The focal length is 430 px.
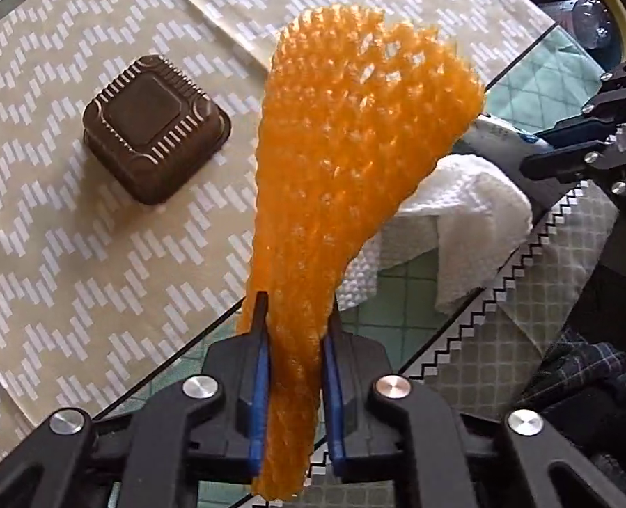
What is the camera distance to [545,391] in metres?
0.367

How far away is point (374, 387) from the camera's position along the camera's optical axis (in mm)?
79

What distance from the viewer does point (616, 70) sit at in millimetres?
202

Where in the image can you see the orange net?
(354, 148)

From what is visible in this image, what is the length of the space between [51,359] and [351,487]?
17.9 centimetres

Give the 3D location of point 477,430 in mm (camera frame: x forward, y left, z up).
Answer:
(74, -32, -35)

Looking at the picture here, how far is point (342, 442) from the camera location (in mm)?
71

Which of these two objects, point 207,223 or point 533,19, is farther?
point 533,19

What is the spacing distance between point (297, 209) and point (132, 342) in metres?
0.152

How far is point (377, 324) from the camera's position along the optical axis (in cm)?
22.8

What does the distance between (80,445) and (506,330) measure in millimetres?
235

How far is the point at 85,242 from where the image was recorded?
21.2 cm

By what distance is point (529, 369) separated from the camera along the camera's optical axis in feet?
0.769

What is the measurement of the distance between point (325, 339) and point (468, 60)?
0.246 meters

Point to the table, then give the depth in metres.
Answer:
(18, 232), 0.206 metres

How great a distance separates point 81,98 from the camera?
8.73 inches

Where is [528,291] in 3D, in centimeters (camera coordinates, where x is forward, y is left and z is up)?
(24.2, -13.4, -2.6)

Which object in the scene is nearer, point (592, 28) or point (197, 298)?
point (197, 298)

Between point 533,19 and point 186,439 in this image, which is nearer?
point 186,439
